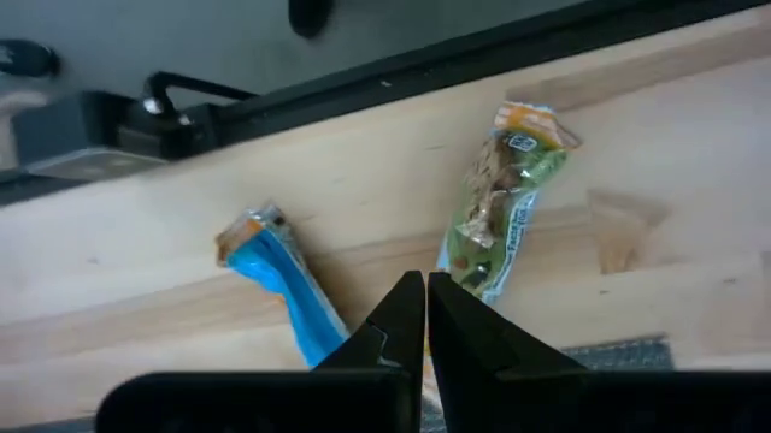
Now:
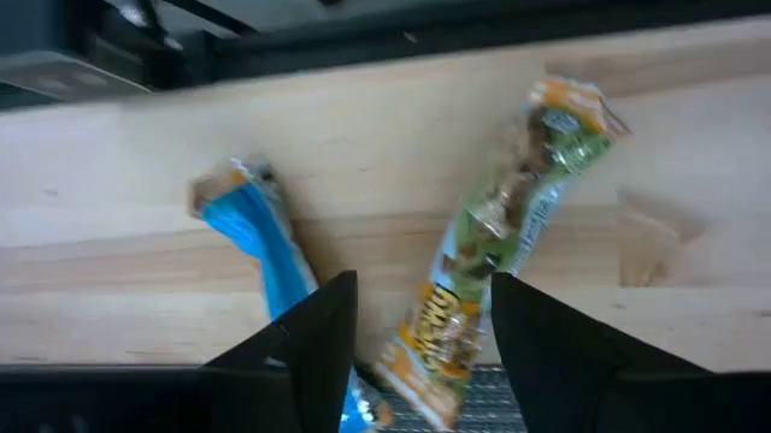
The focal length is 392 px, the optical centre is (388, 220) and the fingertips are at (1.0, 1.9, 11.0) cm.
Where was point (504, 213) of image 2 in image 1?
[486, 226]
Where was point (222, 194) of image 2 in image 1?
[242, 242]
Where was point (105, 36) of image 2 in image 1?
[129, 126]
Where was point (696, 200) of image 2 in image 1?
[654, 191]
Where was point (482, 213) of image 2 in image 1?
[468, 229]
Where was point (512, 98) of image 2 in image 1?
[484, 122]
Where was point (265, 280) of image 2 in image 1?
[291, 313]
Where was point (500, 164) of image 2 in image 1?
[476, 185]
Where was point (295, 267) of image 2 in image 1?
[315, 297]
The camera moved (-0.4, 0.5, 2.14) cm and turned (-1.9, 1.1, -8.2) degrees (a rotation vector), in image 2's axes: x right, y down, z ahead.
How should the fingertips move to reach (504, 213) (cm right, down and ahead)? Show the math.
Match in image 1: (486, 226)
Lens distortion: small
Corrected for the turn = (486, 226) rotated by (1.9, -1.1, 8.2) degrees = (477, 226)
Disparity in x = 477 - 504 = -27 px
Pixels from centre = 477 - 388 = 89 px
Depth = (focal length * move right - pixels from centre * move ahead) / disparity = (392 * (-0.4) - 89 * 2.14) / (-27) = (-156.8 - 190.46) / (-27) = -347.26 / (-27) = 12.9 cm
Right of the camera = (x - centre x) * depth / focal length = (504 - 388) * 12.9 / 392 = 3.8 cm
Down from the camera = (y - centre y) * depth / focal length = (213 - 220) * 12.9 / 392 = -0.2 cm
From the fingertips = (right, down, depth) - fingertips = (3.8, -0.2, 12.9) - (1.0, 1.9, 11.0) = (2.8, -2.1, 1.9) cm
Would closing now pinch that exact spot? no
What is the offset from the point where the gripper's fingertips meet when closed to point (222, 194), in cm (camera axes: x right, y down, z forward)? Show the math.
Match in image 1: (242, 242)
Lens distortion: small, but the point shifts too little to triangulate reliably
Depth by eye ~ 15.7 cm
Right of the camera = (x - centre x) * depth / focal length = (222 - 388) * 15.7 / 392 = -6.6 cm
Down from the camera = (y - centre y) * depth / focal length = (194 - 220) * 15.7 / 392 = -1.0 cm
From the fingertips = (right, down, depth) - fingertips = (-6.6, -1.0, 15.7) - (1.0, 1.9, 11.0) = (-7.6, -2.9, 4.7) cm
Would closing now pinch that exact spot? no
